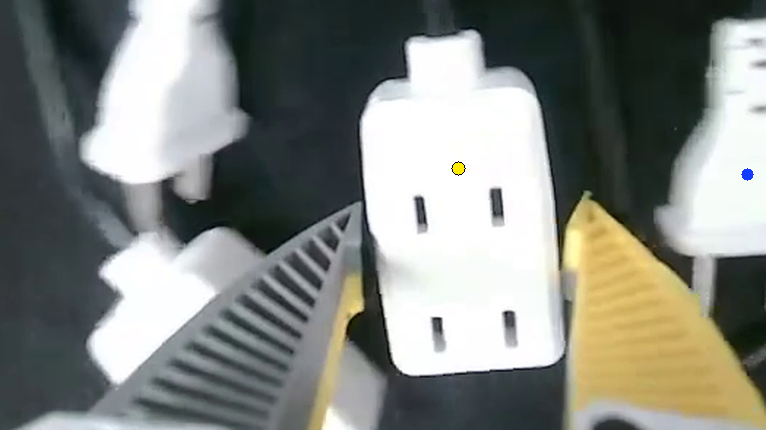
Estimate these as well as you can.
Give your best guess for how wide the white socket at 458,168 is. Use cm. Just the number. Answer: 3.2
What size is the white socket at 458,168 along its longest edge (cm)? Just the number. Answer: 5.9
